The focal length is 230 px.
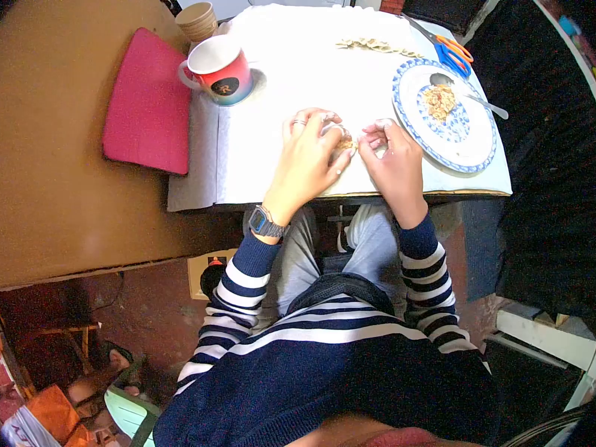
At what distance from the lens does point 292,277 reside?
17.38 inches

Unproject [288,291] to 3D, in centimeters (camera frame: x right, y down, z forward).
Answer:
(-1.7, 13.5, 44.0)

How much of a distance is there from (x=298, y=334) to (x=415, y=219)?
0.199m

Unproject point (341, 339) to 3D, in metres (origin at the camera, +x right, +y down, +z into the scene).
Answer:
(0.053, 0.134, 0.239)

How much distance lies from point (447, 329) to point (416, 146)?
25.6 centimetres

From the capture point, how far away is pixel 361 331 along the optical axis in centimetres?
24.6

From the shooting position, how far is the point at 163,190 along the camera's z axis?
0.310 m

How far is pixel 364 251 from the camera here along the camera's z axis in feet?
1.479

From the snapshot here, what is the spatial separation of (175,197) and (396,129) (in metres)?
0.323

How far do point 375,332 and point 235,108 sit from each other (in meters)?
0.379

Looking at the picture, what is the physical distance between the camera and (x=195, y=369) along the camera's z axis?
21.7 centimetres

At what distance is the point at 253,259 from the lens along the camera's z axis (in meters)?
0.314

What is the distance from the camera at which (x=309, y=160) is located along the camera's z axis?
0.260 metres

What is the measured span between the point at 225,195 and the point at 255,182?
48mm

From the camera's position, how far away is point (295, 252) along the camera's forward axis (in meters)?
0.433

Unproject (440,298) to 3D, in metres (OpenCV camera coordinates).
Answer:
(0.232, 0.118, 0.303)

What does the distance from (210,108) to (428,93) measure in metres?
0.372

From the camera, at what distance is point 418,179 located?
0.801ft
